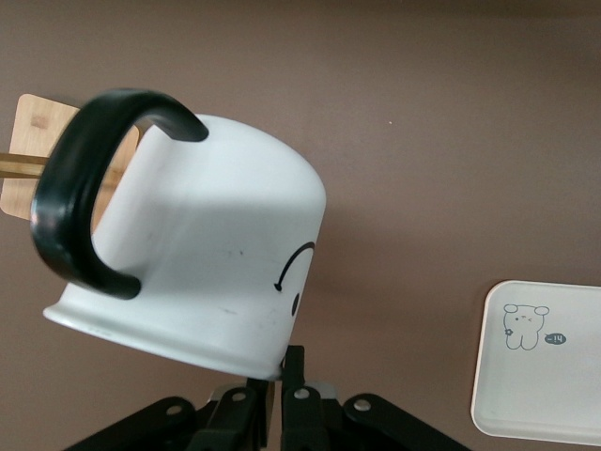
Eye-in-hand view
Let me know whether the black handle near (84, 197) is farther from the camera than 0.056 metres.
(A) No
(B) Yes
(B) Yes
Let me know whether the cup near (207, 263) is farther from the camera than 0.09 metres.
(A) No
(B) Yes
(B) Yes
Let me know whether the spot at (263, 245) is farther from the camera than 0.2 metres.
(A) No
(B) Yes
(A) No
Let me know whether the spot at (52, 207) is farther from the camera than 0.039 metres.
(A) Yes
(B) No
(A) Yes
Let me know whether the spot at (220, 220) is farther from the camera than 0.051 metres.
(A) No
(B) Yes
(B) Yes
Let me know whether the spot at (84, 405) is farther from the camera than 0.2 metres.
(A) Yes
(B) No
(A) Yes
